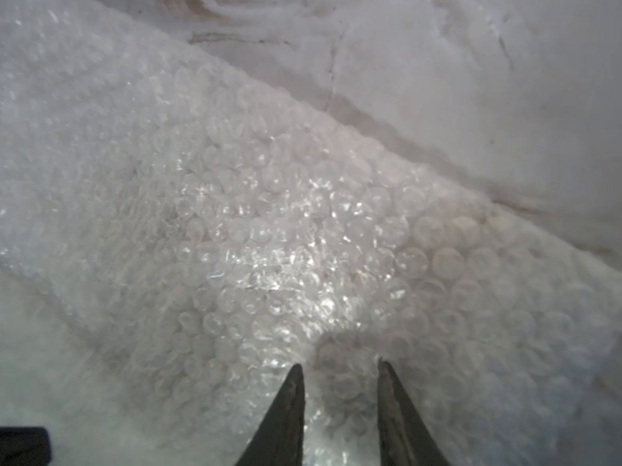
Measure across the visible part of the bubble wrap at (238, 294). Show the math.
True size: about 14.6 cm
Opposite edges: (166, 434), (330, 117)
Size in pixels = sqrt((330 - 166)^2 + (434 - 117)^2) = 357 px
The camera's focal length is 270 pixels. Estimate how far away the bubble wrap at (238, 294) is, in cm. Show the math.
Distance from the camera = focal length * true size / size in pixels = 270 * 14.6 / 357 = 11.0 cm
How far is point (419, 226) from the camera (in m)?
0.097
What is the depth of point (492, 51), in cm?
9.5
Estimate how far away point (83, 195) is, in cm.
13.7
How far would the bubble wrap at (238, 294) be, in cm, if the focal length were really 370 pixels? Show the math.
Distance from the camera = focal length * true size / size in pixels = 370 * 14.6 / 357 = 15.1 cm
